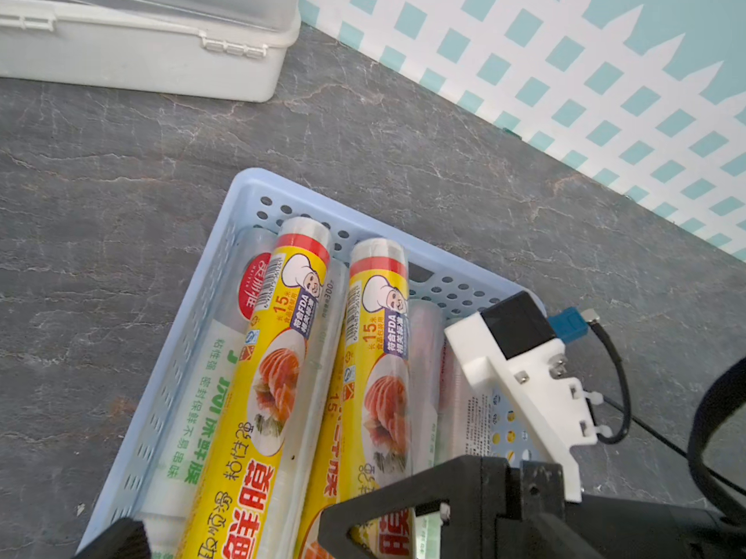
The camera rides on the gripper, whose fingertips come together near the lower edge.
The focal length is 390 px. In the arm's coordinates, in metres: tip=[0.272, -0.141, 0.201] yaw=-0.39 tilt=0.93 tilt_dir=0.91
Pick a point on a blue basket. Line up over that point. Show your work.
Blue basket: at (263, 200)
Where the gripper would land: (251, 524)
Gap right in the picture ≈ -0.006 m (measured parallel to the ground, though from here the point appears right of the landing spot)
Gap up in the picture ≈ 0.191 m
Picture right, in the arm's axes = (cos(yaw), sin(yaw)) = (cos(-0.39), sin(-0.39)) = (0.925, -0.380)
Picture up, in the arm's axes = (-sin(yaw), cos(yaw)) = (0.380, 0.925)
Move = gap right × picture right + gap up × picture up = -0.006 × (0.925, -0.380) + 0.191 × (0.380, 0.925) = (0.067, 0.179) m
Goal = tip + move = (0.272, -0.141) + (0.067, 0.179) = (0.339, 0.038) m
Distance to move = √(0.067² + 0.179²) = 0.191 m
Lined up to begin with (within 0.02 m)? 0.191 ≥ 0.02, so no
